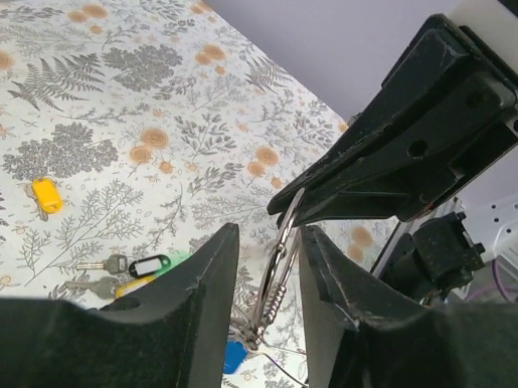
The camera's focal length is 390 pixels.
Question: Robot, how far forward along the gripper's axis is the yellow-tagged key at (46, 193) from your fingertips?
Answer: ~0.198 m

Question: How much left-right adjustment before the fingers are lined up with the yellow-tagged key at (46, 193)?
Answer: left 0.260 m

